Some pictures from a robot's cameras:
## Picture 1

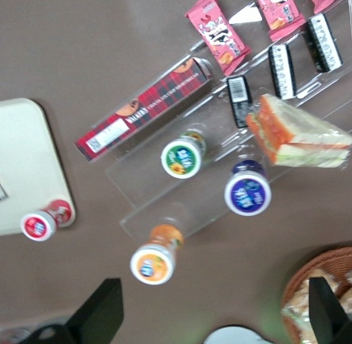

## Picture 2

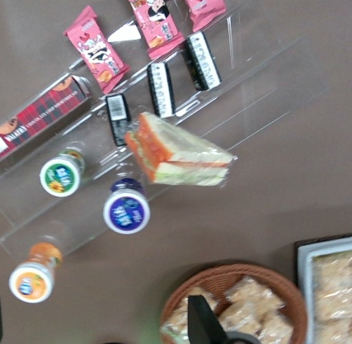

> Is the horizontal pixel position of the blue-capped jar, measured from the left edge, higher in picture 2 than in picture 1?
No.
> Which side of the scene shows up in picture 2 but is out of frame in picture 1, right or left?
Right.
